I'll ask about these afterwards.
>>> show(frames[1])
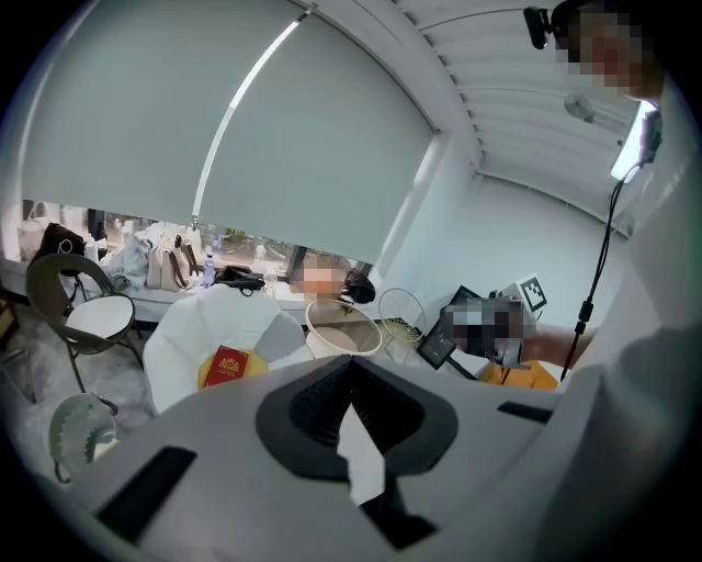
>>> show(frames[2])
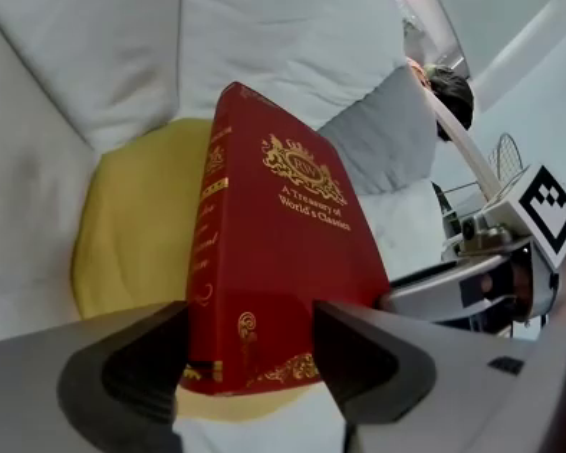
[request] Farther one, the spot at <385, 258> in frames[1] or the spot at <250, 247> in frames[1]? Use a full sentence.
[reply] As for the spot at <385, 258> in frames[1] and the spot at <250, 247> in frames[1], the farther away is the spot at <385, 258> in frames[1].
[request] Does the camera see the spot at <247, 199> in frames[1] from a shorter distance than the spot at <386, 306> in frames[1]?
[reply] yes
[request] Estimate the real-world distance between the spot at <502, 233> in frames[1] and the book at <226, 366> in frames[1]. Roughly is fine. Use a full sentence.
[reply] Between the spot at <502, 233> in frames[1] and the book at <226, 366> in frames[1], the distance is 308cm.
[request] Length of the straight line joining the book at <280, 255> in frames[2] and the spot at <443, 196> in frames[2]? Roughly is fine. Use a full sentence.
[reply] distance from the book at <280, 255> in frames[2] to the spot at <443, 196> in frames[2] is roughly 251cm
